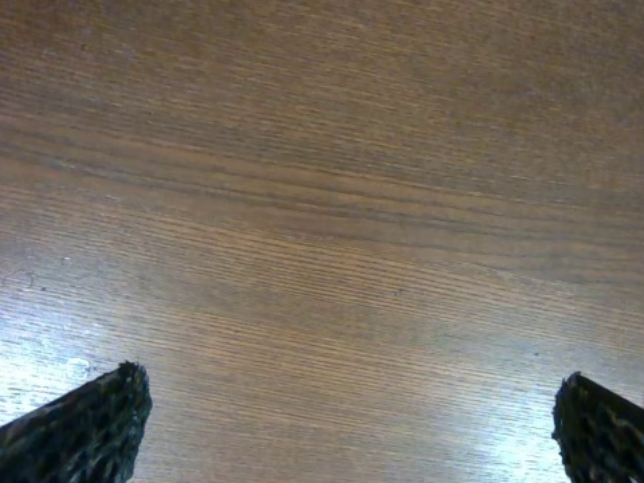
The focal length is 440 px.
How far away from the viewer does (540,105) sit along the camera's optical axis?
0.639ft

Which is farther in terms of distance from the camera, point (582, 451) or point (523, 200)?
point (523, 200)

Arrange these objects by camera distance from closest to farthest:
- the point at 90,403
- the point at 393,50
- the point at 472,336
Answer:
the point at 90,403 < the point at 393,50 < the point at 472,336

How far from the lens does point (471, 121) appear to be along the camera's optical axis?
0.198 meters

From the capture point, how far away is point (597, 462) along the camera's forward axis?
0.077 meters

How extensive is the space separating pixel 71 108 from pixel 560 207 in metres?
0.232

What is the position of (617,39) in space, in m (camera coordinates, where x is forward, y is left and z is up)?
(0.188, -0.136, 0.093)

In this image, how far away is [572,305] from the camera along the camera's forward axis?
211 millimetres

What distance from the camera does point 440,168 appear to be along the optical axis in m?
0.202

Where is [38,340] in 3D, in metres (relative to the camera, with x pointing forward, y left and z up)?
(0.226, 0.139, -0.049)

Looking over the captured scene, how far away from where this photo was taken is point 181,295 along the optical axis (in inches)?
8.61

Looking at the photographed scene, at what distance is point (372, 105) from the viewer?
0.199m

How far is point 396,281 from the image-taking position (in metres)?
0.213

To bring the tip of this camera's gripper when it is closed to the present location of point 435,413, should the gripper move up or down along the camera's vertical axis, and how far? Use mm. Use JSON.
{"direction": "down", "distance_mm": 57}

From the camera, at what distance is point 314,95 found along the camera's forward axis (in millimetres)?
199

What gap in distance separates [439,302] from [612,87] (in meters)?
0.130

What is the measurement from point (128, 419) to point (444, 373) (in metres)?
0.168

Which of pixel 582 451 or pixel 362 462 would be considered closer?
pixel 582 451

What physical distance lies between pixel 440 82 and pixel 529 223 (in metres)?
0.080

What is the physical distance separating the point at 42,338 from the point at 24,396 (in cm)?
3.3

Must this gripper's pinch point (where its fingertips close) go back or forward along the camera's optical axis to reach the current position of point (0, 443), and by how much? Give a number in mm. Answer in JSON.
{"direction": "back", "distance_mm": 30}

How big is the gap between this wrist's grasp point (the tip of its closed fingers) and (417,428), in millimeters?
153

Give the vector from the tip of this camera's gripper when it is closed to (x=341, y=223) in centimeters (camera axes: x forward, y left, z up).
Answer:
(11.4, -0.2, 4.3)

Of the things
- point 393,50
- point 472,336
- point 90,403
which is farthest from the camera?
point 472,336

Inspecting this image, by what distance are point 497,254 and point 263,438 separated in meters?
0.153

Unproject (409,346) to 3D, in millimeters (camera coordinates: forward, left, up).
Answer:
(218, -45, -54)

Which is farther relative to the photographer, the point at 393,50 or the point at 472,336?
the point at 472,336
